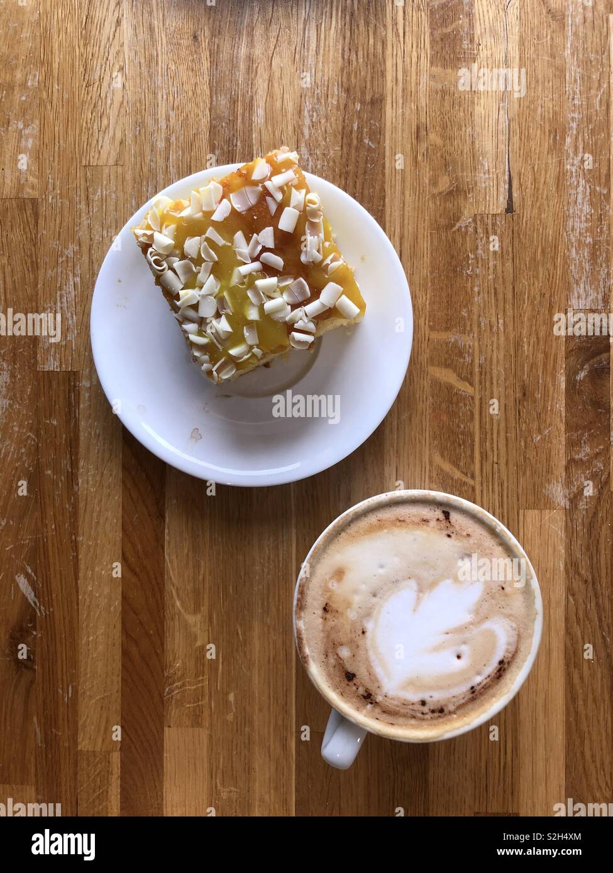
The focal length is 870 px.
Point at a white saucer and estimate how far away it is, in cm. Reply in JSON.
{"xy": [246, 402], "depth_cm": 42.1}
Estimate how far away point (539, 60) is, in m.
0.43
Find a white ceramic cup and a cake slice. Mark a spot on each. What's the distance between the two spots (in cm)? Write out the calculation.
White ceramic cup: at (351, 720), depth ~ 37.1 cm
Cake slice: at (250, 267), depth ~ 37.8 cm
Gap in the image plane ~ 20.0 cm
Depth gap = 37.8 - 37.1 = 0.7 cm
Distance = sqrt(gap in the image plane**2 + depth gap**2) = sqrt(20.0**2 + 0.7**2) = 20.0 cm
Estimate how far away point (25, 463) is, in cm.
43.8
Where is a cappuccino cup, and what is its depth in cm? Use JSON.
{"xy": [414, 619], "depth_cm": 37.4}
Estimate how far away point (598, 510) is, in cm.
43.8
